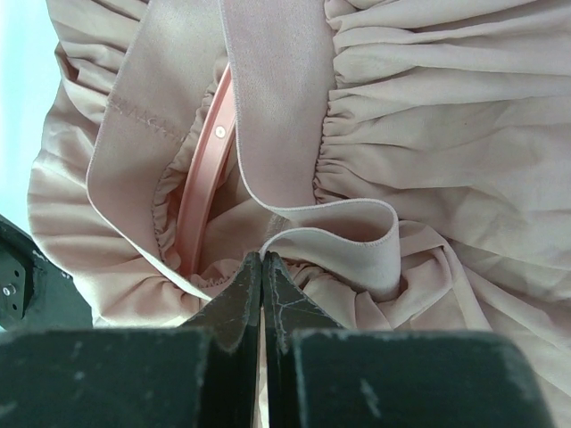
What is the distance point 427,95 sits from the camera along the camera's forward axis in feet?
0.521

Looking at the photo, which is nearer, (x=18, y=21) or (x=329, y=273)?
(x=329, y=273)

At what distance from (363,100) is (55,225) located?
0.174m

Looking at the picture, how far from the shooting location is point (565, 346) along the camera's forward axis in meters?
0.160

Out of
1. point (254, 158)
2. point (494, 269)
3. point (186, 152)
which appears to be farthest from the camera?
point (186, 152)

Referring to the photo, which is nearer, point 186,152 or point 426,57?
point 426,57

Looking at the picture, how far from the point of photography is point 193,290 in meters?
0.183

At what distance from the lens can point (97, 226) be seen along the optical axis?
20.8cm

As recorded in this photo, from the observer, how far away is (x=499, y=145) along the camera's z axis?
0.159 meters

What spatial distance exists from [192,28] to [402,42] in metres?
0.100

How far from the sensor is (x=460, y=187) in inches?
6.73

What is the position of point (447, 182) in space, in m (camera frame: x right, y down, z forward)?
(0.069, -0.014, 0.169)

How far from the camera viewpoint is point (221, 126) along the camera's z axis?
0.187 m

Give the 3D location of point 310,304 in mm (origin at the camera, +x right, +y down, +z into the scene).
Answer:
(6, 22, 93)

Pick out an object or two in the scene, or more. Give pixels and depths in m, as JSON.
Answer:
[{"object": "folded waistband", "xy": [284, 89], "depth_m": 0.160}]

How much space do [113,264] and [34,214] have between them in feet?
0.175

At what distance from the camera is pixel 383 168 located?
177 millimetres

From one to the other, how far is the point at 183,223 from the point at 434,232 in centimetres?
12.2
